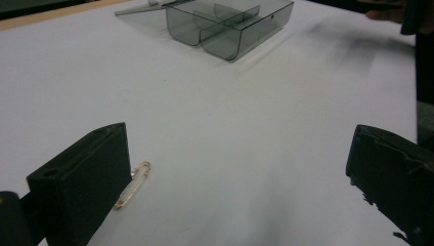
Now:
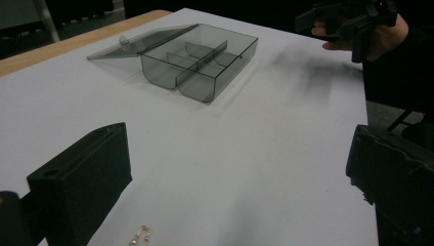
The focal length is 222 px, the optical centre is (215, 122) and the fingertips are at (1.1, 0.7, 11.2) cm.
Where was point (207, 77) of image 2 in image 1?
[232, 29]
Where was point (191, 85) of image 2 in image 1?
[216, 44]
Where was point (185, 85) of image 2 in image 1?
[210, 44]
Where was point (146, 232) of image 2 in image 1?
[147, 168]
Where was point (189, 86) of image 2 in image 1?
[214, 45]
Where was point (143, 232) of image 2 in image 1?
[143, 168]
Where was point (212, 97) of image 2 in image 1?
[236, 55]
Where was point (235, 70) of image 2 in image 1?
[265, 34]
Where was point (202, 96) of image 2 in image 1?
[226, 55]
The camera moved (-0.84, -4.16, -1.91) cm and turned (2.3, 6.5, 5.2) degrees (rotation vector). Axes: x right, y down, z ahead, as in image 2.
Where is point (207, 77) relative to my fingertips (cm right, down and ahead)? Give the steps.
Match in image 1: (232, 29)
Lens distortion: small
Without the rotation = (232, 29) rotated by (-2.3, -6.5, -5.2) degrees = (199, 39)
Parallax in y = 39 - 77 = -38 px
Pixels from centre = 39 - 122 = -83 px
Depth = (focal length × move down - pixels from centre × move ahead) / parallax = (222 × (-4.16) - (-83) × (-1.91)) / (-38) = (-923.52 - 158.53) / (-38) = -1082.05 / (-38) = 28.5 cm
Right of the camera = (x - centre x) × depth / focal length = (207 - 215) × 28.5 / 222 = -1.0 cm
Down from the camera = (y - centre y) × depth / focal length = (77 - 122) × 28.5 / 222 = -5.8 cm
From the fingertips = (right, down, depth) - fingertips = (-1.0, -5.8, 28.5) - (1.1, 0.7, 11.2) = (-2.1, -6.5, 17.3) cm
Would closing now pinch that exact spot? no
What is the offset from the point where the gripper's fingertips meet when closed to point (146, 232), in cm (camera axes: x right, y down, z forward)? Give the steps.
Match in image 1: (147, 168)
Lens distortion: small
Without the rotation = (147, 168) rotated by (-2.3, -6.5, -5.2) degrees = (123, 187)
Parallax in y = 187 - 232 = -45 px
Pixels from centre = 187 - 122 = 65 px
Depth = (focal length × move down - pixels from centre × move ahead) / parallax = (222 × (-4.16) - 65 × (-1.91)) / (-45) = (-923.52 - (-124.15)) / (-45) = -799.37 / (-45) = 17.8 cm
Right of the camera = (x - centre x) × depth / focal length = (146 - 215) × 17.8 / 222 = -5.5 cm
Down from the camera = (y - centre y) × depth / focal length = (232 - 122) × 17.8 / 222 = 8.8 cm
From the fingertips = (right, down, depth) - fingertips = (-5.5, 8.8, 17.8) - (1.1, 0.7, 11.2) = (-6.6, 8.1, 6.6) cm
Would closing now pinch that exact spot? no
